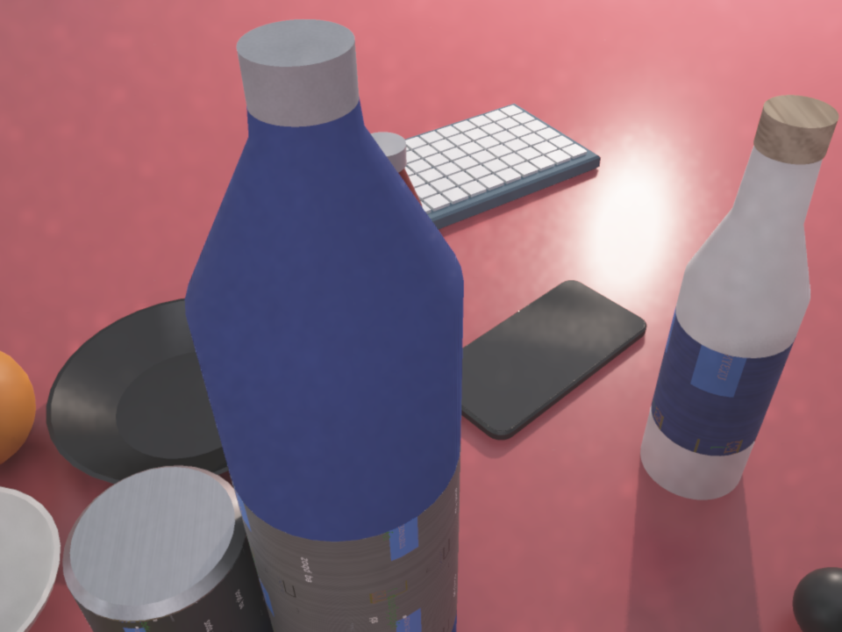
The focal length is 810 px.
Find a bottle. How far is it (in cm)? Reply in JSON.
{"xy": [738, 310], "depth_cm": 38.0}
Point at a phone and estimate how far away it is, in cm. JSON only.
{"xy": [542, 356], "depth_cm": 55.0}
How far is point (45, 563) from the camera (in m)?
0.428
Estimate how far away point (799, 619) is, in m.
0.394
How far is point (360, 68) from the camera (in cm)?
92.3
